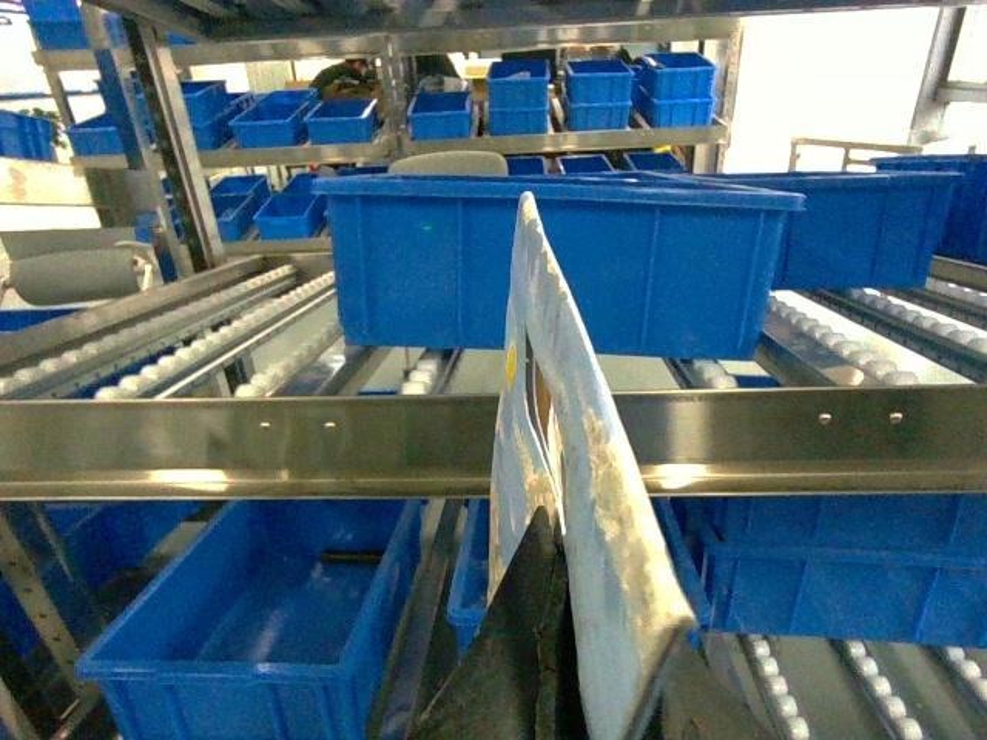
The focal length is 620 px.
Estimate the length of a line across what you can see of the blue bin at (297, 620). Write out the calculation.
Actual size ≈ 38.8 cm
Endpoints: (116, 620), (398, 620)
Apparent size = 398 − 116 = 282 px
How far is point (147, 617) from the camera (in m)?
0.88
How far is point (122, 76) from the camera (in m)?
1.11
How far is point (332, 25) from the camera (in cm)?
114.6
